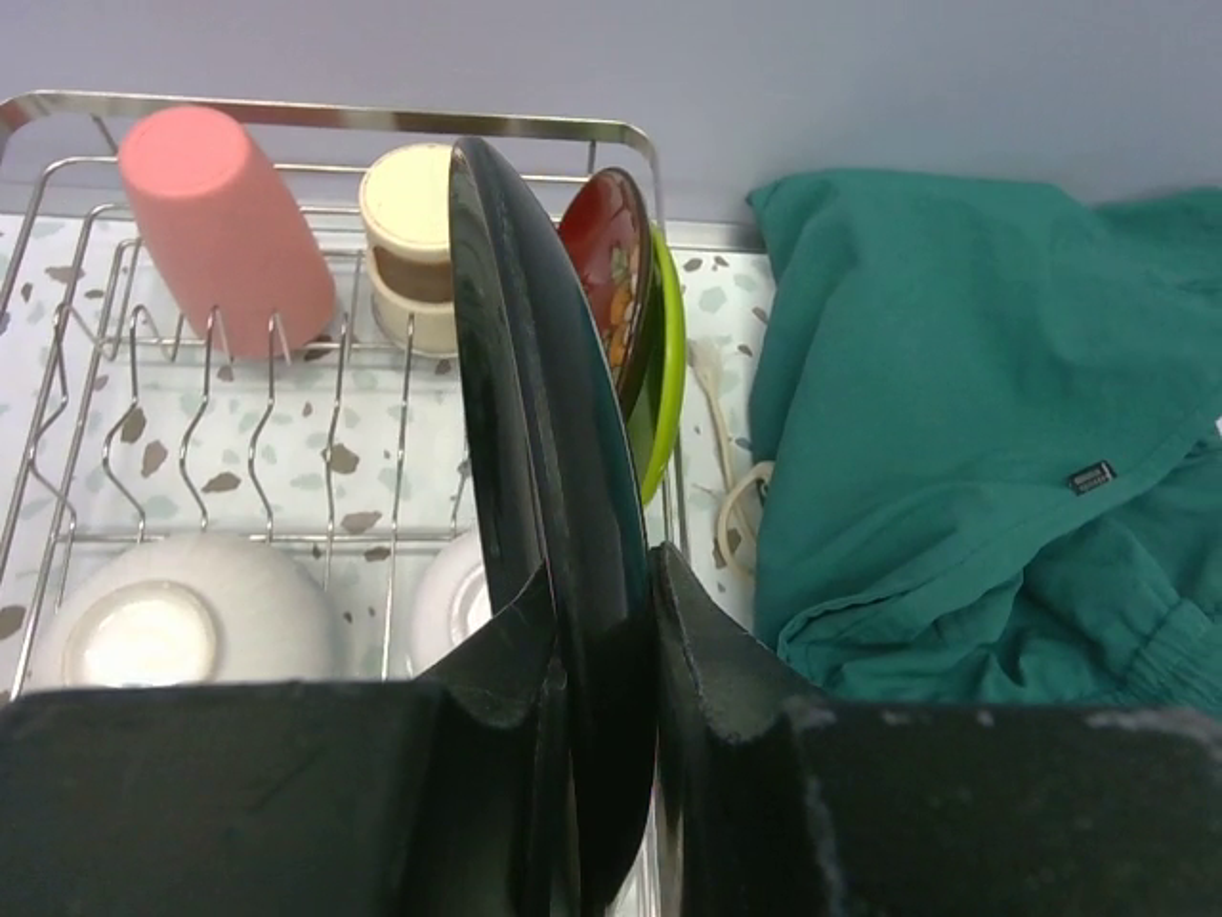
Prompt: Compute the norm of the vector from the white bowl at (188,610) to the salmon-pink cup at (231,243).
Response: Somewhere around 0.155 metres.

Prompt: Does the salmon-pink cup measure less than 0.032 metres from side to side?
Response: No.

Prompt: what is distance of the white bowl at (188,610) to the camera
Response: The camera is 0.294 metres from the white bowl at (188,610).

Prompt: Looking at this photo, what's the depth of the salmon-pink cup?
Response: The salmon-pink cup sits about 0.320 metres away.

